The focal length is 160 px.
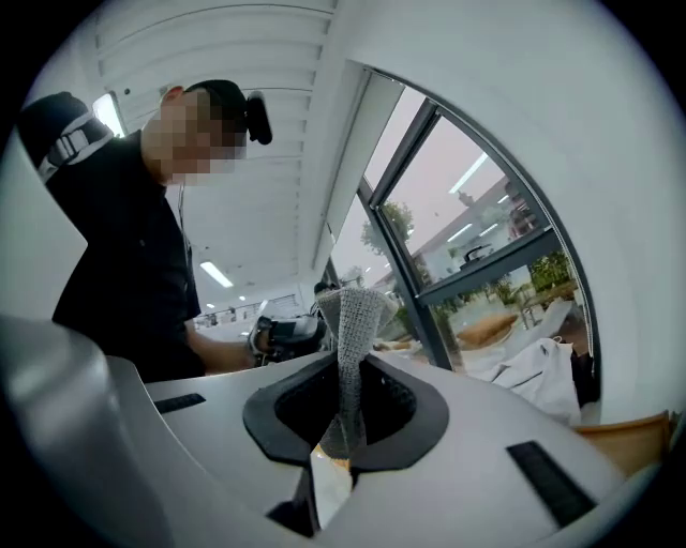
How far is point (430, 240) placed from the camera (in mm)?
908

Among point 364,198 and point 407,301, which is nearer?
point 407,301

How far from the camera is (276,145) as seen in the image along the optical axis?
1389 millimetres

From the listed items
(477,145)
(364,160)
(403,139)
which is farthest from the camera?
(364,160)

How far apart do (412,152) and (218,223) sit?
2.58 metres

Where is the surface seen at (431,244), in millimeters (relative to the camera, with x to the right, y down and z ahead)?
(483, -169, 911)

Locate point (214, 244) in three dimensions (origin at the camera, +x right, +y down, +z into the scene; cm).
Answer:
(-230.7, -47.5, 224.3)

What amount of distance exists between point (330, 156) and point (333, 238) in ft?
3.29

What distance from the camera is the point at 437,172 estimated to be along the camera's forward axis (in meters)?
0.73

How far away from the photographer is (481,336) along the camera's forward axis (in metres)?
1.15

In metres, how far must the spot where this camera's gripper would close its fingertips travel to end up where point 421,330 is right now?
1.06

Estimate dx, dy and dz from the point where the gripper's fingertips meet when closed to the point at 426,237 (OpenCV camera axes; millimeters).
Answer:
(468, -273, 828)

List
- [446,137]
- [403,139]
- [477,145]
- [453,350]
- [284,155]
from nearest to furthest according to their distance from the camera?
[477,145], [446,137], [403,139], [453,350], [284,155]

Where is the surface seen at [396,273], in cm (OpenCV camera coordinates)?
(32.2, 0.6, 113.8)

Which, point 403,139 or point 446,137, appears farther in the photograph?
point 403,139

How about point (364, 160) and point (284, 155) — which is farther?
point (284, 155)

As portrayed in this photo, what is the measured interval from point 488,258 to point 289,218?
104.43 inches

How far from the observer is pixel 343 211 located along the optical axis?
1695 millimetres

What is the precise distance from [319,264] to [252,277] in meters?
1.92

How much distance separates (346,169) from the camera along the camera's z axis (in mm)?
1417

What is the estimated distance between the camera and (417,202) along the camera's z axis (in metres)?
0.92

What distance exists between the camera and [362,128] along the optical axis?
1029mm

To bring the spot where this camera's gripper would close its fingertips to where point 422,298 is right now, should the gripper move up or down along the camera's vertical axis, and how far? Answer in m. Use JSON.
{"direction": "down", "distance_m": 0.115}

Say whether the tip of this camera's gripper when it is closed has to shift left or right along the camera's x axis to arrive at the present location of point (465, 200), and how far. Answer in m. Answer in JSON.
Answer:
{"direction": "right", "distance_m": 0.558}

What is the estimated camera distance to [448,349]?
0.97m

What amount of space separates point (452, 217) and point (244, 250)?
3.23 metres

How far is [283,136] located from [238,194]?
0.94 meters
